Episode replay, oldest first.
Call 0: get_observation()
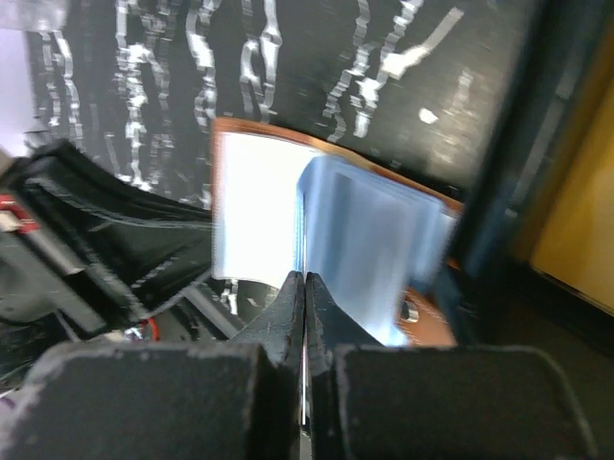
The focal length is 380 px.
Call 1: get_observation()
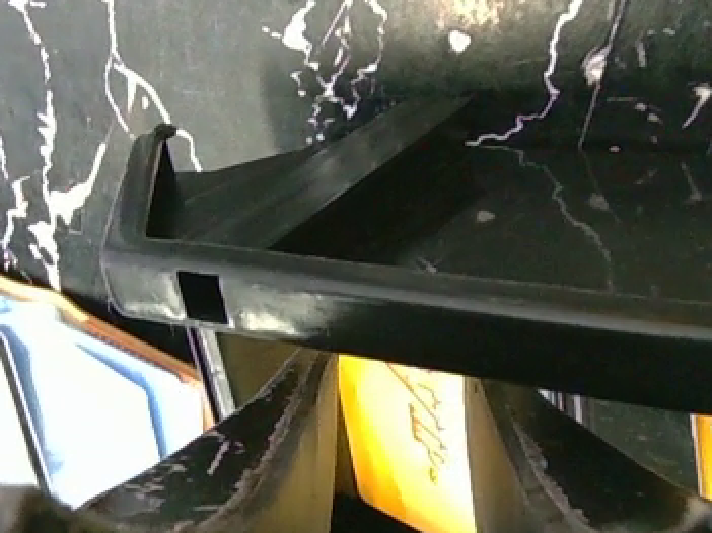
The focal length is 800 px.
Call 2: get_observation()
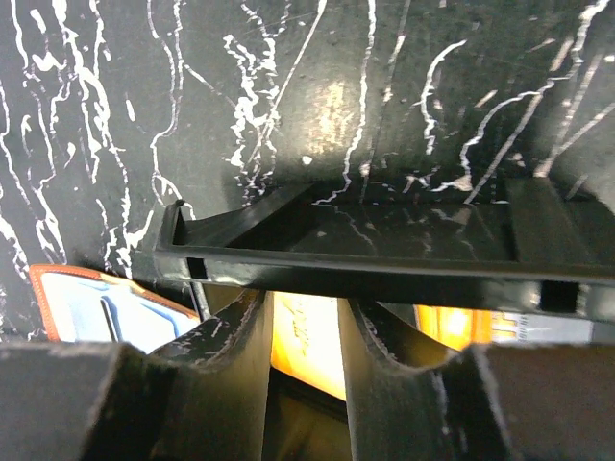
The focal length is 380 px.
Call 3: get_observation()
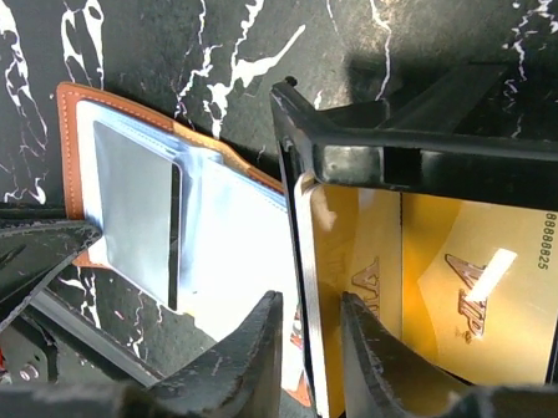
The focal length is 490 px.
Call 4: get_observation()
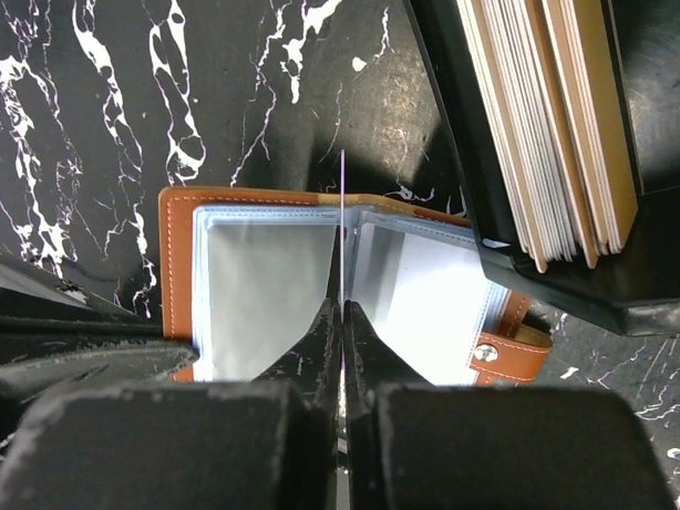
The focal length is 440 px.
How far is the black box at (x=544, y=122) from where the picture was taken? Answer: ~11.0cm.
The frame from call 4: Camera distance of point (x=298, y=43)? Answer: ~18.9cm.
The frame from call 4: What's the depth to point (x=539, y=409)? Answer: ~3.3cm.
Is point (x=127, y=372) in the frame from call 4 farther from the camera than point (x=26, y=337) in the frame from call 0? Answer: No.
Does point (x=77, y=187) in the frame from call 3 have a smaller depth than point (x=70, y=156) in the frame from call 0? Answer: No.
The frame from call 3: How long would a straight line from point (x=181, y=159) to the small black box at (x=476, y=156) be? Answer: ~14.5cm.
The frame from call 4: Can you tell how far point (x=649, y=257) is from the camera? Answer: ~11.0cm.
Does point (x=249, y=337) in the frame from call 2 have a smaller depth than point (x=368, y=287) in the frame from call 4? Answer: Yes.
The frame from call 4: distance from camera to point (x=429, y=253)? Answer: ~18.9cm.
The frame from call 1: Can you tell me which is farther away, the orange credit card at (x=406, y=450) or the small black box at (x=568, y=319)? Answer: The orange credit card.
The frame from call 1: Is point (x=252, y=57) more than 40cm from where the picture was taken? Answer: No.
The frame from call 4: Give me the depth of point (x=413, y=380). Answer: ~8.2cm.
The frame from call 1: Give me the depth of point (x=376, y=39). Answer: ~16.0cm.
